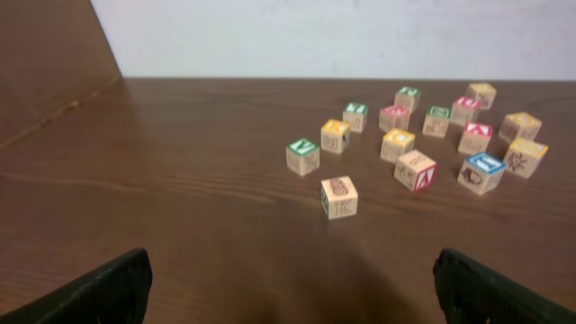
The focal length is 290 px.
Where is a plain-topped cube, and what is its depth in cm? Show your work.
Position in the image: (338, 194)
Edges: (336, 178), (343, 216)
Size in the image = √((343 − 336)² + (216 − 178)²) = 39 px
True size ≈ 3.9 cm
Depth = focal length × true size ÷ size in the image = 290 × 3.9 ÷ 39 = 29.0 cm
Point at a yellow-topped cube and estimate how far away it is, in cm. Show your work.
Position in the image: (335, 131)
Edges: (335, 120), (335, 152)
Size in the image = 152 − 120 = 32 px
True size ≈ 4.4 cm
Depth = focal length × true size ÷ size in the image = 290 × 4.4 ÷ 32 = 39.9 cm
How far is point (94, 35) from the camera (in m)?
0.609
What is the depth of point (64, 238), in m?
0.305
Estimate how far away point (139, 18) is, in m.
0.598
